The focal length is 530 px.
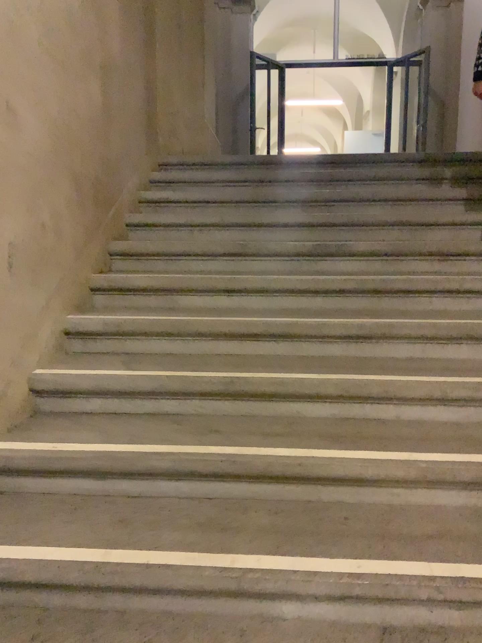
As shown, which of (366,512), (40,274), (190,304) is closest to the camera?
(366,512)

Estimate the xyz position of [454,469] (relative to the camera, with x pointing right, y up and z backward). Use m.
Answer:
(0.64, -0.46, -1.58)

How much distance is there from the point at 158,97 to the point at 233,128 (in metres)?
1.42

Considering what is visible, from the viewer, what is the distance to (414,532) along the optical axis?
4.77 ft

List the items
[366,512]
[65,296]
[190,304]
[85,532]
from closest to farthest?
1. [85,532]
2. [366,512]
3. [65,296]
4. [190,304]

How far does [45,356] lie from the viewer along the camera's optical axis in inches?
81.2

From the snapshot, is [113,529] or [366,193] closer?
[113,529]

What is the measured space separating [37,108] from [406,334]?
5.54 ft

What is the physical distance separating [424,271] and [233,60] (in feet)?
10.9

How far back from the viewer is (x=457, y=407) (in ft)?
6.00

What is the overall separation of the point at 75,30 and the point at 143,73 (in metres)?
1.12

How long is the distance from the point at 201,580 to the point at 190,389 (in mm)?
723

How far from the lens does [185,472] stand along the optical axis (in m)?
1.64

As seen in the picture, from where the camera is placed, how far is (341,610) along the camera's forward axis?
1.32 metres

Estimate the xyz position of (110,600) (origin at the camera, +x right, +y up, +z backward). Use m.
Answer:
(-0.33, -0.73, -1.36)

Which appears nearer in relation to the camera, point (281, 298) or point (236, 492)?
point (236, 492)

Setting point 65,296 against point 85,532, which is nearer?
point 85,532

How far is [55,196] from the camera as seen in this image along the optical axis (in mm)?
2156

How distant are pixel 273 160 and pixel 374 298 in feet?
6.04

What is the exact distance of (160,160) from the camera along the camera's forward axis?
12.4ft

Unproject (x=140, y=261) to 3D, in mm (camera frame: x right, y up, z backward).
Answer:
(-509, 272, -2729)

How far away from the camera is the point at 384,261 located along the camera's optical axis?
2650 mm

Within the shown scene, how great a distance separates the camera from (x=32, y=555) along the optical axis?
4.38 ft
